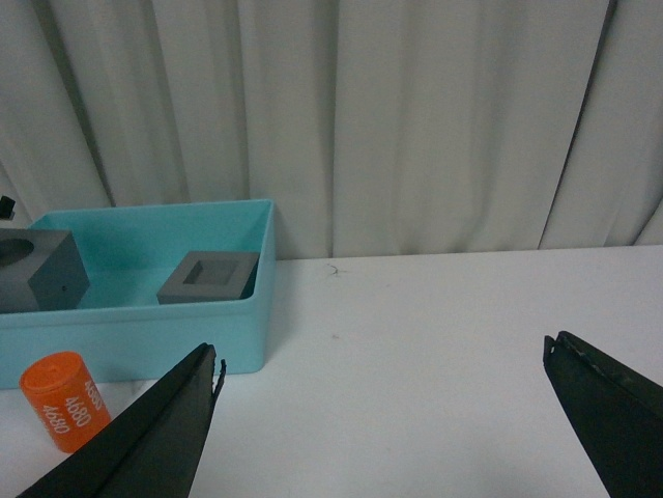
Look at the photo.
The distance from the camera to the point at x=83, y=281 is 541 millimeters.
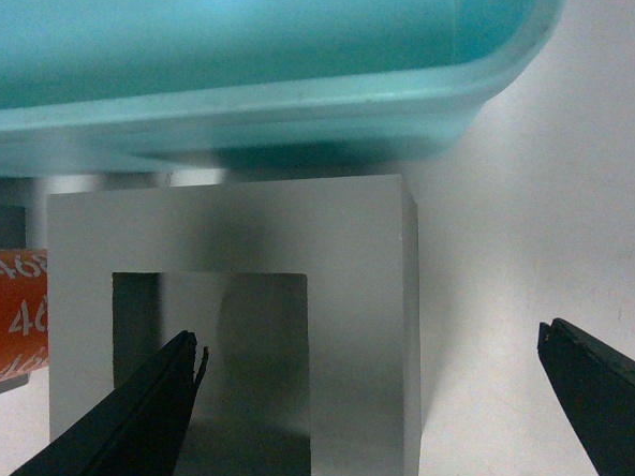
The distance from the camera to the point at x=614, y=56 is 148 millimeters.
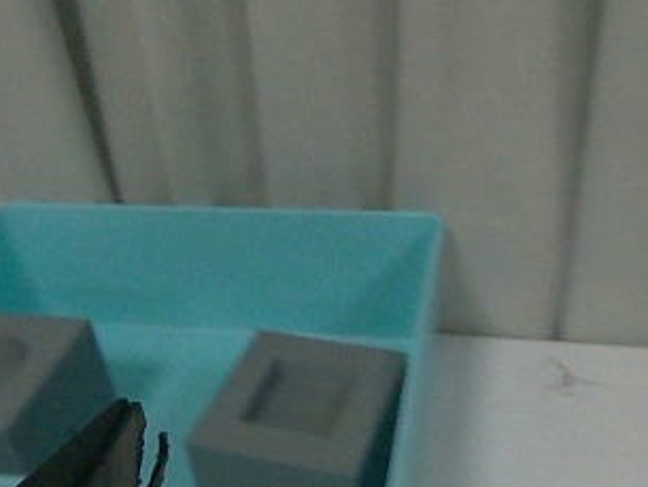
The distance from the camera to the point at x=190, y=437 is 418 millimeters.
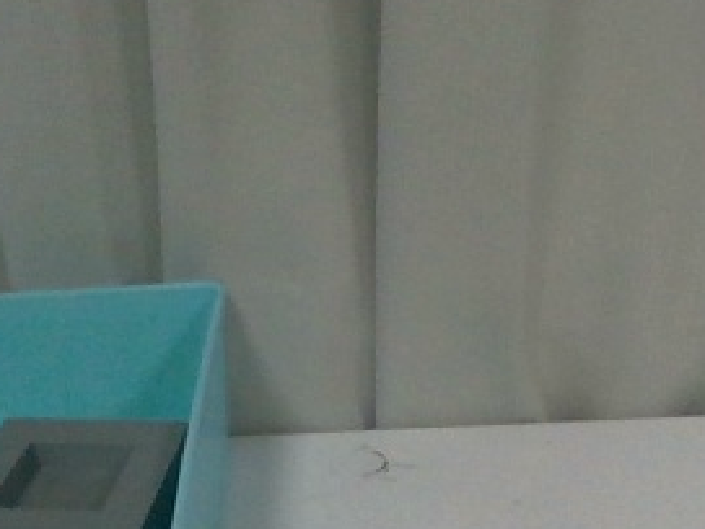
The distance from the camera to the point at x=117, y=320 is 568 millimeters.
